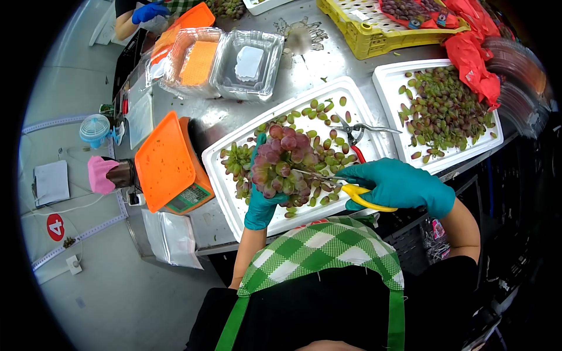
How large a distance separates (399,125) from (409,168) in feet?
0.82

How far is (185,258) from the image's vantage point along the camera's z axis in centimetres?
62.9

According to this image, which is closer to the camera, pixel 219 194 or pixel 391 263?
pixel 391 263

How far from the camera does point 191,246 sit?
0.61 metres

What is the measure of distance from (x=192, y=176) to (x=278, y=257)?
34.6 cm

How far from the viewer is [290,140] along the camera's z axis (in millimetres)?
213

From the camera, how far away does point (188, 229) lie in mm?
601

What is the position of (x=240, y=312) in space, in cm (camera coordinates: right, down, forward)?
(-6.0, 15.1, 15.8)

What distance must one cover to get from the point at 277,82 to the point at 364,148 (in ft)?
0.98

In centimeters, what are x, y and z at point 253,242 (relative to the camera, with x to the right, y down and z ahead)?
(-7.9, 12.4, 34.1)

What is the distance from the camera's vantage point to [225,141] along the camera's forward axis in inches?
18.21

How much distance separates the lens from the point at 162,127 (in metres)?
0.43

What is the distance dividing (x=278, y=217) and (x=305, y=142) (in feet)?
1.02

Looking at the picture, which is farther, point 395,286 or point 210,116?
point 210,116

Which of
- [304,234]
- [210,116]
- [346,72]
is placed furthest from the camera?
[210,116]

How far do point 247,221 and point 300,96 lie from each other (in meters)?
0.31

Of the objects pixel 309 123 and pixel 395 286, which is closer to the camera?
pixel 395 286

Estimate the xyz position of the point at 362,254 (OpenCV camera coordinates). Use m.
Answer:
(0.073, 0.079, 0.169)

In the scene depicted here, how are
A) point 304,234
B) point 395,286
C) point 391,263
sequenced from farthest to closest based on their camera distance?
1. point 304,234
2. point 391,263
3. point 395,286

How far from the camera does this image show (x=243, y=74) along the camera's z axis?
1.244ft

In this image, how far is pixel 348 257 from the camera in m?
0.17

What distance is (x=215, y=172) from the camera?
501mm

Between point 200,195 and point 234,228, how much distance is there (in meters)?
0.15
